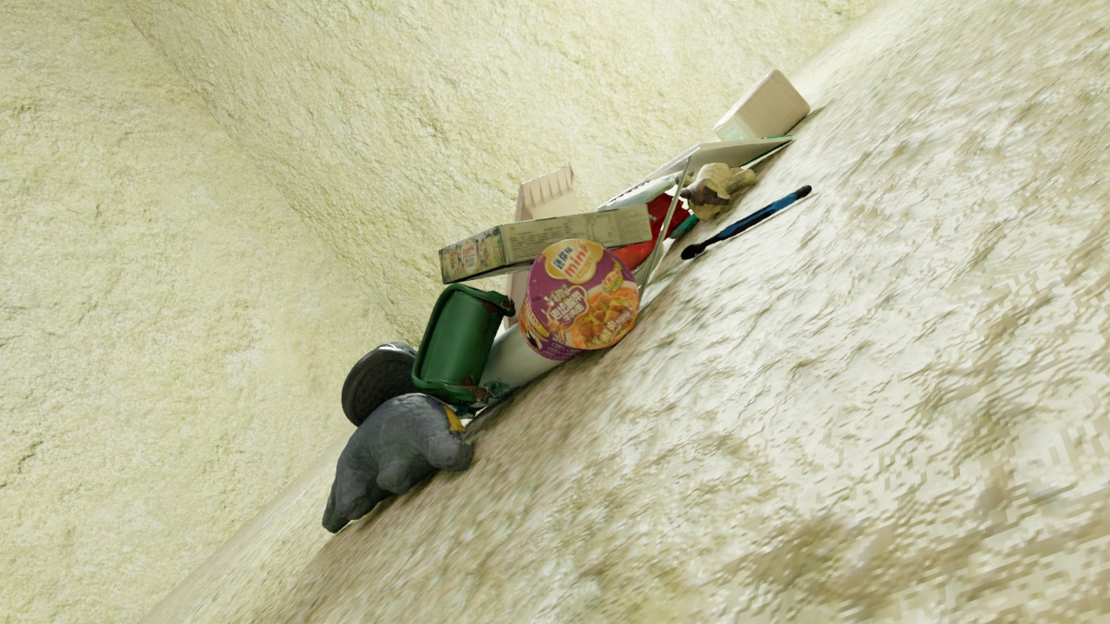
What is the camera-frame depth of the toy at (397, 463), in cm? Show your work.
Edges: (322, 521), (473, 447)
Physical size across the line of sight ≈ 18.7 cm
Apparent size = sqrt((473 - 322)^2 + (521 - 447)^2) = 168 px
Focal length ≈ 800 px
Depth = focal length * physical size / apparent size = 800 * 18.7 / 168 = 89.0 cm
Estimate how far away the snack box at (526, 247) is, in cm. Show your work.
Edges: (439, 261), (649, 220)
Physical size across the line of sight ≈ 23.9 cm
Apparent size = sqrt((649 - 439)^2 + (261 - 220)^2) = 214 px
Depth = focal length * physical size / apparent size = 800 * 23.9 / 214 = 89.3 cm
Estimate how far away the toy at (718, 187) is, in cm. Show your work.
Edges: (697, 217), (752, 170)
Physical size across the line of sight ≈ 9.5 cm
Apparent size = sqrt((752 - 697)^2 + (217 - 170)^2) = 72 px
Depth = focal length * physical size / apparent size = 800 * 9.5 / 72 = 105.6 cm
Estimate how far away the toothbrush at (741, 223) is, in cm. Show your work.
Edges: (680, 257), (811, 187)
Physical size across the line of sight ≈ 14.5 cm
Apparent size = sqrt((811 - 680)^2 + (257 - 187)^2) = 149 px
Depth = focal length * physical size / apparent size = 800 * 14.5 / 149 = 77.9 cm
